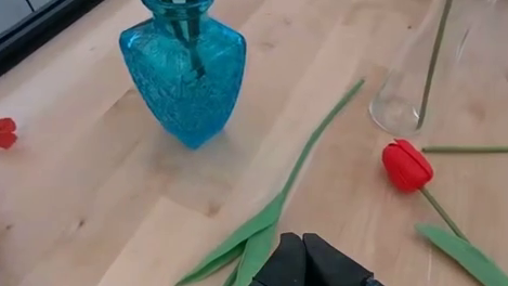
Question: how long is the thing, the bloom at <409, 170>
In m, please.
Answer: approximately 0.044 meters

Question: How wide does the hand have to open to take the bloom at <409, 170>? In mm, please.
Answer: approximately 31 millimeters

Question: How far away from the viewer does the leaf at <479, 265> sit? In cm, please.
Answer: approximately 26.7 centimeters

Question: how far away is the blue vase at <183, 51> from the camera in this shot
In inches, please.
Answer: approximately 9.3 inches

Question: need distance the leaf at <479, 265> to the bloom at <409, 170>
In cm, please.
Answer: approximately 8.9 centimeters

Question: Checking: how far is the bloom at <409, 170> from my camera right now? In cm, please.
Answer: approximately 28.5 centimeters

